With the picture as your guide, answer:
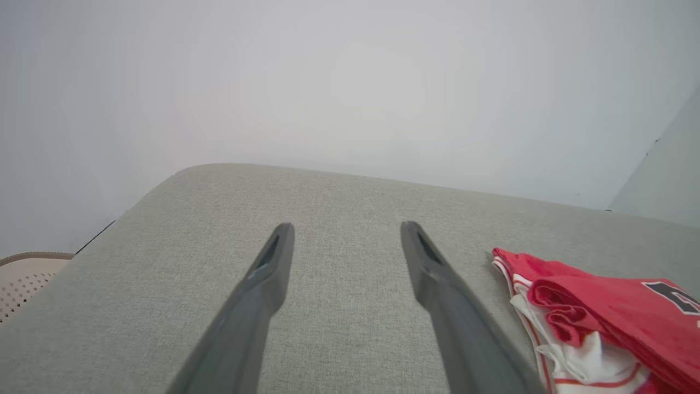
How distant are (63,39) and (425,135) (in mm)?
787

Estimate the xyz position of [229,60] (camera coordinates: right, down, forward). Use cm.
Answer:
(-24.0, -26.1, 54.0)

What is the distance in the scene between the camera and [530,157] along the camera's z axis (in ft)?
2.084

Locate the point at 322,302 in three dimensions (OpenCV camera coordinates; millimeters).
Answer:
(-23, 106, 247)

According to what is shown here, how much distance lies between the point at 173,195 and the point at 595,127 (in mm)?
866

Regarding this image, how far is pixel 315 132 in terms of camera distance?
0.616 m

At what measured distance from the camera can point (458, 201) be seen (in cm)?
42.7

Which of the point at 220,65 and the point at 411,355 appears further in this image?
the point at 220,65

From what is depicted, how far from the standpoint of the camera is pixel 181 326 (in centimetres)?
22.0

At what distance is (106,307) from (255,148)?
1.489 feet

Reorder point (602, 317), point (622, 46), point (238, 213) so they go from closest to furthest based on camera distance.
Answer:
point (602, 317) → point (238, 213) → point (622, 46)

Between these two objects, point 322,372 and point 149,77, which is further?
point 149,77

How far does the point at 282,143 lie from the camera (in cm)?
63.0

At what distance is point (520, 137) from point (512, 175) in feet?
0.329

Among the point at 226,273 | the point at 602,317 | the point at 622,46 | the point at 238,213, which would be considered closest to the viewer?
the point at 602,317

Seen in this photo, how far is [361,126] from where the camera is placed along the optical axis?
606 millimetres

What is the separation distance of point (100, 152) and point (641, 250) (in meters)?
1.077

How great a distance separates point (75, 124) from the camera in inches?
23.57

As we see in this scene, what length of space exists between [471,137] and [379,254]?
0.440 m

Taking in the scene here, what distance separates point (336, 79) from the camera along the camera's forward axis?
0.557 meters

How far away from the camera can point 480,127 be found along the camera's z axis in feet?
1.972

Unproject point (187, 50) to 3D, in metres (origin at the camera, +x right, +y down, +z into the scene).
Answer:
(-0.323, -0.279, 0.530)

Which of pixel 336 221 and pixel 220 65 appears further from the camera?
pixel 220 65
